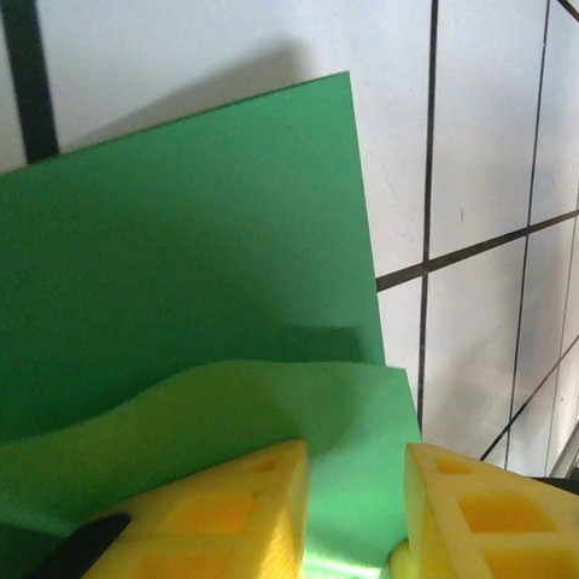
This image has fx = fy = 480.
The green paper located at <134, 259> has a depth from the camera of 66 mm.
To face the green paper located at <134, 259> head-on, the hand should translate 31 mm left and 47 mm up.
